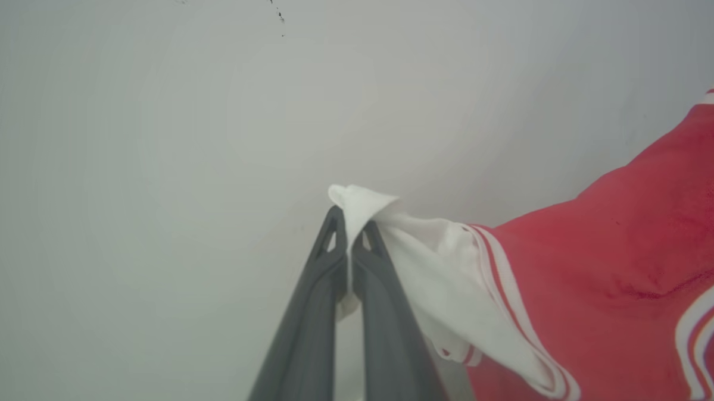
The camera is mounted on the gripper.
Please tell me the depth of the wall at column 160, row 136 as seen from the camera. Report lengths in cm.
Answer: Roughly 32.5 centimetres from the viewpoint.
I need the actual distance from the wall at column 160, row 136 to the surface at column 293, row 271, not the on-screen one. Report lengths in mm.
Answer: Somewhere around 244 millimetres.
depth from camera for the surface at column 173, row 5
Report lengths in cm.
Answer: Maybe 28.7 centimetres.
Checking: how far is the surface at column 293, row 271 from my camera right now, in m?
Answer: It's roughly 0.434 metres from the lens.
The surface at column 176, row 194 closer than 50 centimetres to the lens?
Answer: Yep
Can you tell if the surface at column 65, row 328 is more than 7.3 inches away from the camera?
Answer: Yep
